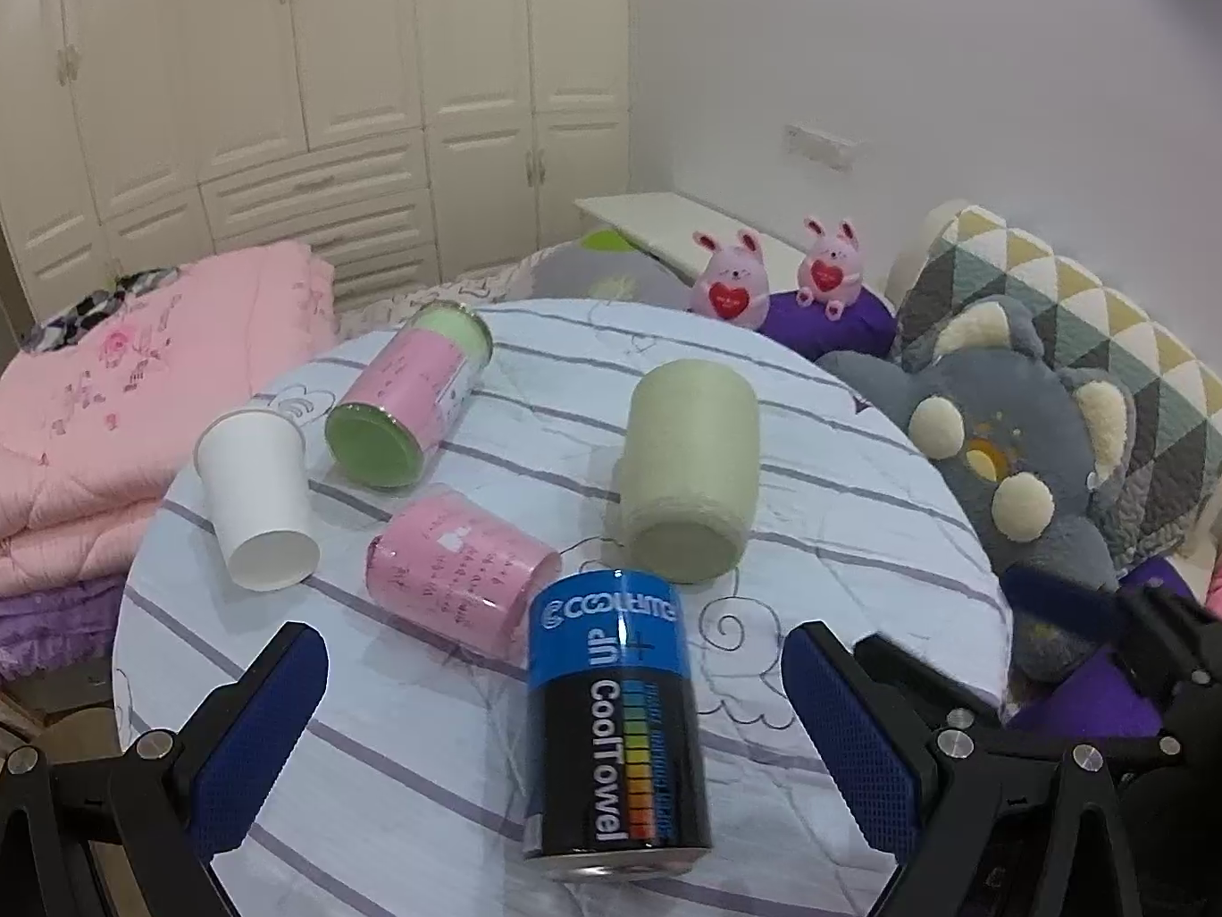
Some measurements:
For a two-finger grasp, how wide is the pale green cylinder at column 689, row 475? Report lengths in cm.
Roughly 7.3 cm
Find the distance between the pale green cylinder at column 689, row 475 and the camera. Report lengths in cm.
Roughly 24.7 cm
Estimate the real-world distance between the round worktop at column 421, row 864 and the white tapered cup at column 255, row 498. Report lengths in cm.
Roughly 19.0 cm
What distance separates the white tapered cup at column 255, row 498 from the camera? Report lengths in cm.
Roughly 25.2 cm
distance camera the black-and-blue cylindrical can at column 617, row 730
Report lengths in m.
Roughly 0.159 m
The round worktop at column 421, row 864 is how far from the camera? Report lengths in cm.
Roughly 17.0 cm
